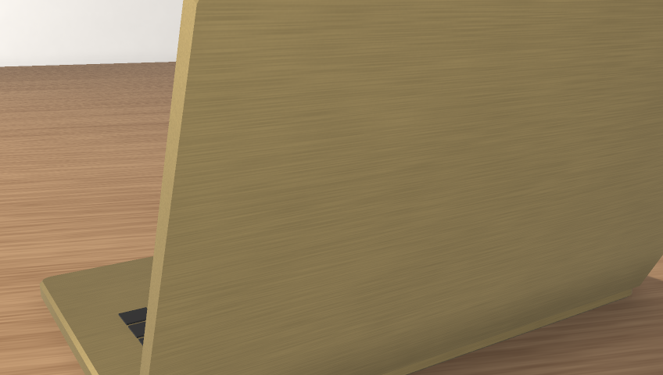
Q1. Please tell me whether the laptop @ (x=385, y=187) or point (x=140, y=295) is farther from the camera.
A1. point (x=140, y=295)

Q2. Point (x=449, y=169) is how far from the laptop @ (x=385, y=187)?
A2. 2.8 cm

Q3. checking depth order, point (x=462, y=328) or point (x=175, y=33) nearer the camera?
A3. point (x=462, y=328)

